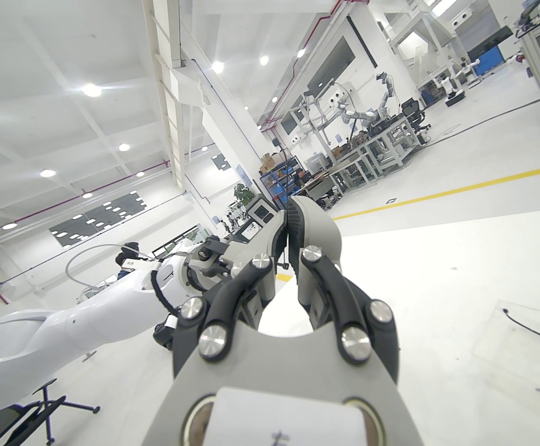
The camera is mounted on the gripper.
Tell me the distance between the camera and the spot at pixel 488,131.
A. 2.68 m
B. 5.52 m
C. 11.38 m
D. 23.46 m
A.
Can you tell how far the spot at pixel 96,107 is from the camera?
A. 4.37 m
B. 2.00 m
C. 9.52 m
A.
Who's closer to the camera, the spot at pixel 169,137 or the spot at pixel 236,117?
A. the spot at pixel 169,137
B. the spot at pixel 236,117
B.
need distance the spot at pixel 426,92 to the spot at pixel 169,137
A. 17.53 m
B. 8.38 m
B.
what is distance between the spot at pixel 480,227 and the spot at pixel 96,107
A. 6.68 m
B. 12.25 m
A.
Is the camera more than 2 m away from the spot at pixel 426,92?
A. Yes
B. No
A.
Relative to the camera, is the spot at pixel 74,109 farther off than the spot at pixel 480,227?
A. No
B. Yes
B.
